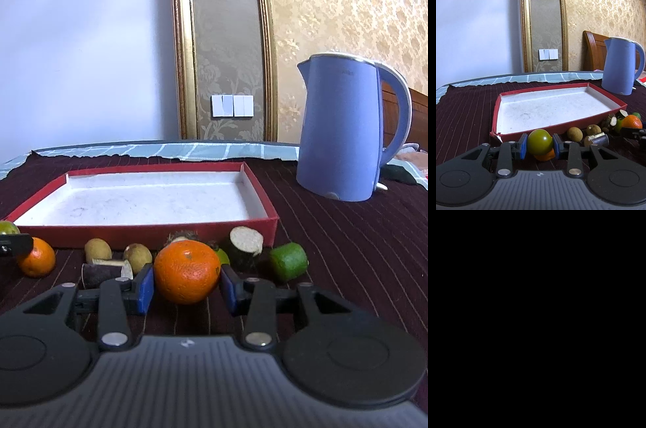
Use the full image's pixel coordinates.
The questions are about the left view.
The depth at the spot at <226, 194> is 35.7 cm.
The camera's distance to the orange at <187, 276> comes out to 12.4 cm.
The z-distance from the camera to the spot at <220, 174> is 39.3 cm.
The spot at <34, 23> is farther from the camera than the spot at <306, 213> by 33.7 cm.
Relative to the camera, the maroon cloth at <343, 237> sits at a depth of 25.6 cm.
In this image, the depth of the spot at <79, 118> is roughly 91.8 cm.
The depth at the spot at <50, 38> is 71.3 cm.
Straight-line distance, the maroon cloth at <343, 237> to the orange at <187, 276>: 21.0 cm.
